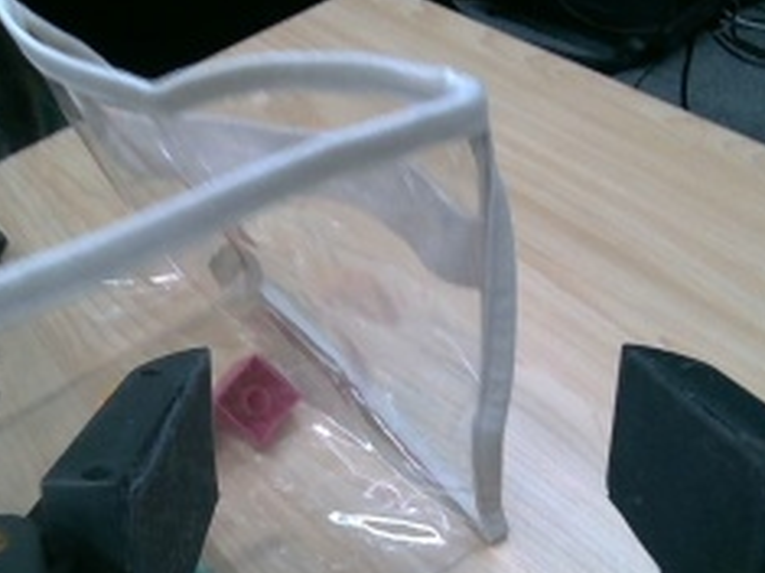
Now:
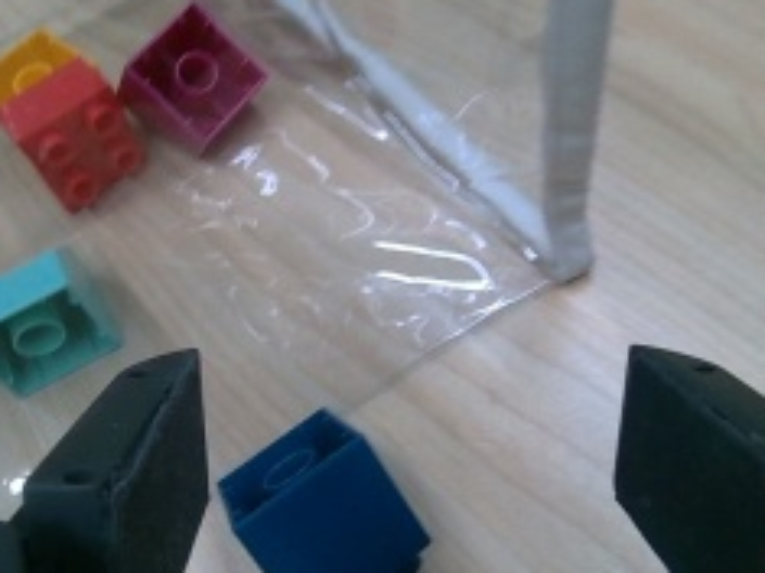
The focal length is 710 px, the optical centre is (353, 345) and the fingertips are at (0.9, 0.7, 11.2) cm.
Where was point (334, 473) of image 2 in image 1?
out of view
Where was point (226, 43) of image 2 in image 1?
[276, 380]
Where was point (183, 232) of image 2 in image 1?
[246, 501]
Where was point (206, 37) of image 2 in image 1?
[264, 376]
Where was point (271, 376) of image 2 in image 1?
out of view
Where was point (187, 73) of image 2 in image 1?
[250, 401]
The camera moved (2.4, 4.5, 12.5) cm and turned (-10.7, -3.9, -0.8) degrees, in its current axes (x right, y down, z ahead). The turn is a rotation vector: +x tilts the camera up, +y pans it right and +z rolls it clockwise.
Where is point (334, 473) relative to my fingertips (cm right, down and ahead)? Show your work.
Match in image 1: out of view, so can't triangulate
Estimated depth ≈ 13.9 cm
Right of the camera = (x − centre x) × depth ÷ focal length = (334 − 353) × 13.9 ÷ 710 = -0.4 cm
Down from the camera = (y − centre y) × depth ÷ focal length = (473 − 345) × 13.9 ÷ 710 = 2.5 cm
Offset = (right, down, depth) − fingertips = (-0.4, 2.5, 13.9) − (0.9, 0.7, 11.2) = (-1.3, 1.8, 2.7) cm
Between the fingers? no
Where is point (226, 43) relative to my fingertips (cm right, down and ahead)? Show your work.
Match in image 1: (276, 380)
Lens distortion: small
With the camera's turn undone = (276, 380) rotated by (10.7, 3.9, 0.8) degrees = (325, 246)
Parallax in y = 246 − 43 = 203 px
Pixels from centre = 246 − 345 = -99 px
Depth = (focal length × move down − pixels from centre × move ahead) ÷ parallax = (710 × 4.5 − (-99) × 12.5) ÷ 203 = (3195 − (-1237.5)) ÷ 203 = 4432.5 ÷ 203 = 21.8 cm
Right of the camera = (x − centre x) × depth ÷ focal length = (226 − 353) × 21.8 ÷ 710 = -3.9 cm
Down from the camera = (y − centre y) × depth ÷ focal length = (43 − 345) × 21.8 ÷ 710 = -9.3 cm
Offset = (right, down, depth) − fingertips = (-3.9, -9.3, 21.8) − (0.9, 0.7, 11.2) = (-4.8, -10.0, 10.6) cm
Between the fingers? no
